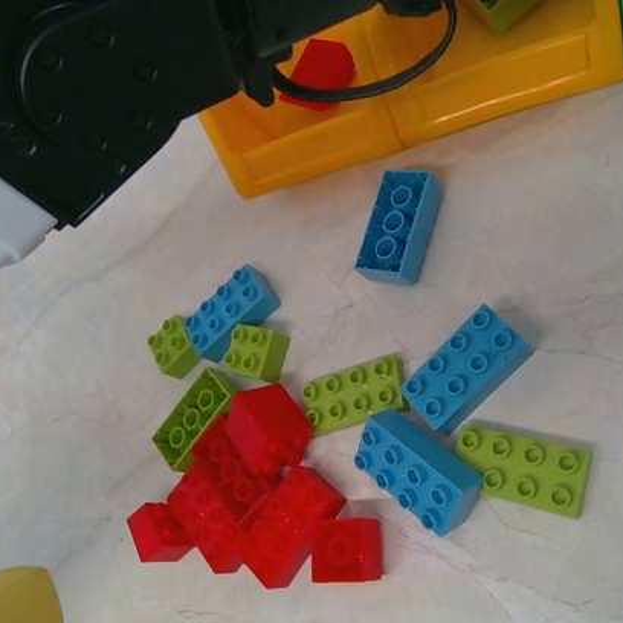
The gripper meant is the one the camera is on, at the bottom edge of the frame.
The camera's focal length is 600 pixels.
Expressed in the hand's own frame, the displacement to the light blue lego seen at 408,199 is 3 cm to the right, 1 cm up and 28 cm forward.
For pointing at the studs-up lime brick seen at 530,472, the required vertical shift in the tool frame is down.
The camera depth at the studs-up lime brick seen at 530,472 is 29 cm.
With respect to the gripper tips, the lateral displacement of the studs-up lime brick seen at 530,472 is 9 cm to the right.
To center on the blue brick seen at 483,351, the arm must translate right.
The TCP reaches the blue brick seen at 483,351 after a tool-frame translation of 7 cm to the right, 5 cm down and 21 cm forward.
